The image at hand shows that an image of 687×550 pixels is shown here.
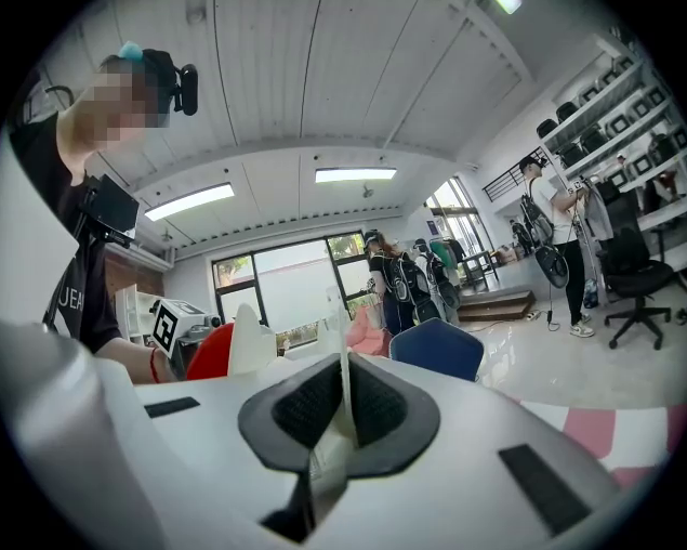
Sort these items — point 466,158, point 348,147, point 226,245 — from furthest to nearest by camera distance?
point 226,245 → point 466,158 → point 348,147

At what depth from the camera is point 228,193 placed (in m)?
1.58

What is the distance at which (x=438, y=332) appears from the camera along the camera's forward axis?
61.3 centimetres

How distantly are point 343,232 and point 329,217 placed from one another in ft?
1.77

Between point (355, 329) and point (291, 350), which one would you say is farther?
point (291, 350)

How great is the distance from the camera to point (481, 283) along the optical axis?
3.25 meters

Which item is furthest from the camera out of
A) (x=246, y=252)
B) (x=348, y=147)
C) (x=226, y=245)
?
(x=246, y=252)

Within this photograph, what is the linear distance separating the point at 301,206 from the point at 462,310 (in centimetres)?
380.8

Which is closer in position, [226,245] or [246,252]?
[226,245]

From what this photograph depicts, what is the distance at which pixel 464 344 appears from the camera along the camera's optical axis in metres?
0.56

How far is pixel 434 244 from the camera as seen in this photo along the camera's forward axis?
366.6 centimetres

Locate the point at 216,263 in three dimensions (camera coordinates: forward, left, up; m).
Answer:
(3.079, 2.778, 0.244)

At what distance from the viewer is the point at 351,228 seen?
3883mm

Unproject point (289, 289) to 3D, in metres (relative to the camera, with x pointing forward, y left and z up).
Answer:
(3.386, 1.152, -0.313)

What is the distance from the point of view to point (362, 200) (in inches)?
131.65

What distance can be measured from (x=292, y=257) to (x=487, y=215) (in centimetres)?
701.6

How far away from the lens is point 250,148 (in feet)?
4.53

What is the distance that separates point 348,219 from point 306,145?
2.15 meters

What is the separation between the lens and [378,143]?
72.29 inches

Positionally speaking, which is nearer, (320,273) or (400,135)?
(400,135)

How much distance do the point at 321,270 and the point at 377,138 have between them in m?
2.70

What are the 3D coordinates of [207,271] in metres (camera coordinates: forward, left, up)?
(2.826, 2.819, 0.073)

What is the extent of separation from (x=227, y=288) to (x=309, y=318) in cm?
188.3
